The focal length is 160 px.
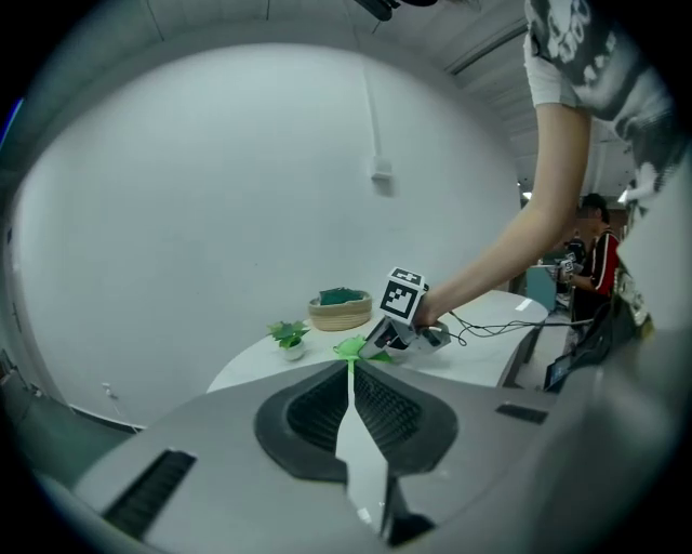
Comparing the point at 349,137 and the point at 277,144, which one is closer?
the point at 277,144

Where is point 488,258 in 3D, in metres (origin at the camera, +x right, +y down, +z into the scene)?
(0.241, -0.033, 0.226)

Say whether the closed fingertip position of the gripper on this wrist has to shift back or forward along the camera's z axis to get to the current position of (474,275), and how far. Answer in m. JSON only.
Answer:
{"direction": "forward", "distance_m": 0.124}

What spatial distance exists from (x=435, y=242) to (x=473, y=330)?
0.545m

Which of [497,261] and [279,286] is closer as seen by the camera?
[497,261]

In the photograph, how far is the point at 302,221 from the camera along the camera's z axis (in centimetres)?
58.2

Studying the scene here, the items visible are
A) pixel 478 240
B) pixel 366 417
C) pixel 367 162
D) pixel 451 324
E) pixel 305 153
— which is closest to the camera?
pixel 366 417

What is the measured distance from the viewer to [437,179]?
2.491 feet

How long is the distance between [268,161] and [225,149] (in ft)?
0.613

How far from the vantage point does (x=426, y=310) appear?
267mm

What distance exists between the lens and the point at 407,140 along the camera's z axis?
665 millimetres

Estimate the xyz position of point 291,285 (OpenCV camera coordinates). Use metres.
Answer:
(-0.214, 0.029, 0.605)

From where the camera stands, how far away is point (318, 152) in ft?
1.814

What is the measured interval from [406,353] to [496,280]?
0.845ft

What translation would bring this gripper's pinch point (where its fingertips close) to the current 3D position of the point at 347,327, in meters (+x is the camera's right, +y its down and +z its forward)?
(-0.007, 0.104, 0.392)

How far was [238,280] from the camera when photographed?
53.6cm

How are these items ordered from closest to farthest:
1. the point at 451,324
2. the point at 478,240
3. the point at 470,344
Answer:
1. the point at 470,344
2. the point at 451,324
3. the point at 478,240

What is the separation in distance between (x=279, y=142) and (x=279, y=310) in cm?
66.3

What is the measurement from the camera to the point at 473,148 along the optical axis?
840 mm

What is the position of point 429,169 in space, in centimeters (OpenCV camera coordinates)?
(45.0, -59.2, 73.5)

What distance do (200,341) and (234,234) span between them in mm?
457

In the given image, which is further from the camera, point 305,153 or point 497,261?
point 305,153

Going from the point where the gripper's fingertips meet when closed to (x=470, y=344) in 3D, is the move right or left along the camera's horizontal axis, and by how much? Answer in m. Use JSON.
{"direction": "right", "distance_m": 0.318}

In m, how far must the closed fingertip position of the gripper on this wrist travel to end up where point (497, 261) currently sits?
0.276

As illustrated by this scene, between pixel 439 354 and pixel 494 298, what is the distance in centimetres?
55.4

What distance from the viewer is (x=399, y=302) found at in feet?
0.863

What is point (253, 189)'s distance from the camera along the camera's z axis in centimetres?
50.4
